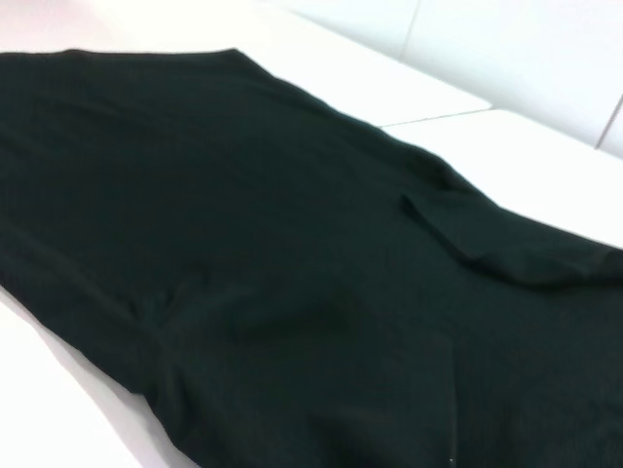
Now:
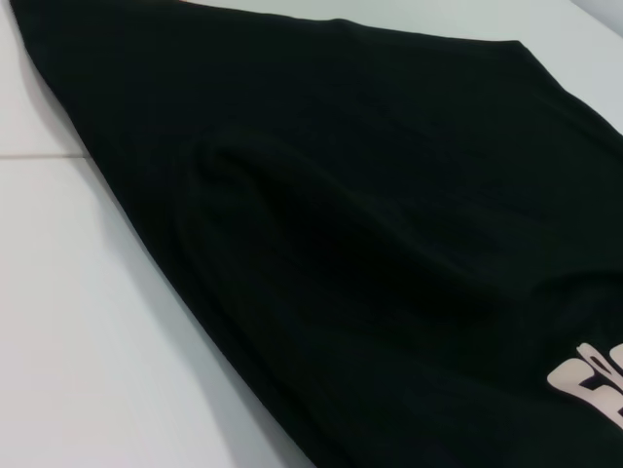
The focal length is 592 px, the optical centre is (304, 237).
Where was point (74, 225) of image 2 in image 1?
out of view
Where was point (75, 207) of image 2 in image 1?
out of view
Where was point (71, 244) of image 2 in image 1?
out of view
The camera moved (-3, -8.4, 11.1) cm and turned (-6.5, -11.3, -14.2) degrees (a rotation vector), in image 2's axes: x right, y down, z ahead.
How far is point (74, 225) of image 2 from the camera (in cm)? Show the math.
Same point in image 1: out of view, so can't triangulate
Depth by eye ≈ 27.5 cm
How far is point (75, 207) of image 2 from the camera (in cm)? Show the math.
Same point in image 1: out of view, so can't triangulate
Depth by eye ≈ 28.3 cm
